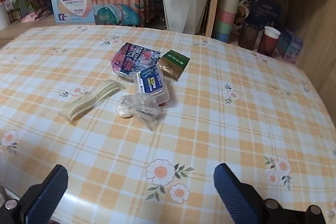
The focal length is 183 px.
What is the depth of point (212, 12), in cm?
47.4
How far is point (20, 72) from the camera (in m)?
0.407
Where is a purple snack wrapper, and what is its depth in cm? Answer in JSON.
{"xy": [134, 59], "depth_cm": 38.8}
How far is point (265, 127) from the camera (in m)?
0.288
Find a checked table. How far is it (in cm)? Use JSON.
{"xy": [200, 133], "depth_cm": 28.1}
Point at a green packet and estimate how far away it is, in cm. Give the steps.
Position in the image: (174, 63)
Edges: (159, 58), (184, 70)
Size in pixels = √((184 − 159)² + (70 − 58)²) = 28 px
Physical size ≈ 6.1 cm
Distance from the camera = focal length × physical size / size in pixels = 183 × 6.1 / 28 = 39.9 cm
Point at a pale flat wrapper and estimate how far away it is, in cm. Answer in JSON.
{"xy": [92, 101], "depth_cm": 31.5}
